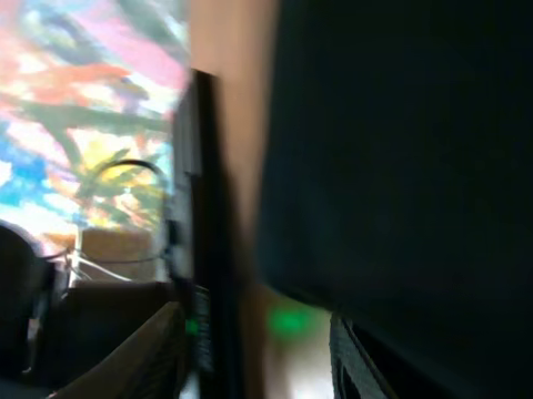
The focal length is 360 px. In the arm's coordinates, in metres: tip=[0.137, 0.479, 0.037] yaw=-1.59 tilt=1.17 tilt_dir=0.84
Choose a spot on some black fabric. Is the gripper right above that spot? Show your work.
Black fabric: pixel (435, 223)
Spot straight below the gripper: (382, 320)
Gap right in the picture ≈ 0.021 m
Gap up in the picture ≈ 0.029 m
Picture right, in the arm's axes = (cos(yaw), sin(yaw)) = (cos(-1.59), sin(-1.59)) = (-0.019, -1.000)
Picture up, in the arm's axes = (-sin(yaw), cos(yaw)) = (1.000, -0.019)
Move = gap right * picture right + gap up * picture up = 0.021 * (-0.019, -1.000) + 0.029 * (1.000, -0.019) = (0.029, -0.022) m
Target = tip + move = (0.137, 0.479) + (0.029, -0.022) = (0.166, 0.457) m
Length of the move = sqrt(0.029^2 + (-0.022)^2) = 0.036 m
Lined up (within 0.02 m)? 0.036 >= 0.02, so no
